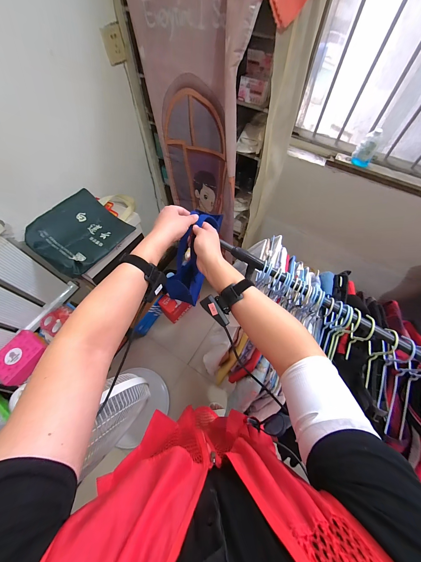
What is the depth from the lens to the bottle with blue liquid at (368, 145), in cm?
95.0
